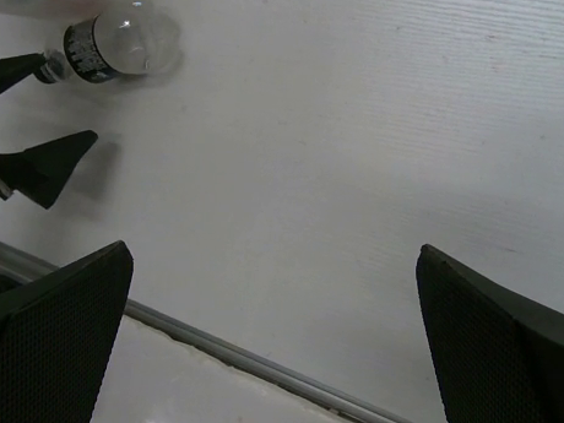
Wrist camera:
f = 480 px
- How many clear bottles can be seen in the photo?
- Just one
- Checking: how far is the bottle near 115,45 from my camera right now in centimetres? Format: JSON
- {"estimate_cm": 41.2}
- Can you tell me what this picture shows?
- A pale, wood-grained surface is seen from above between two dark gripper fingers, with a clear bottle and some dark pointed shapes at the upper left and a metal strip running across the bottom.
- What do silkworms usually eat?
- Mulberry leaves
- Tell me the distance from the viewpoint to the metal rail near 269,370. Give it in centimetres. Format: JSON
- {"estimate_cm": 43.7}
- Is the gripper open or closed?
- The gripper is open, with a wide gap between its two fingers.
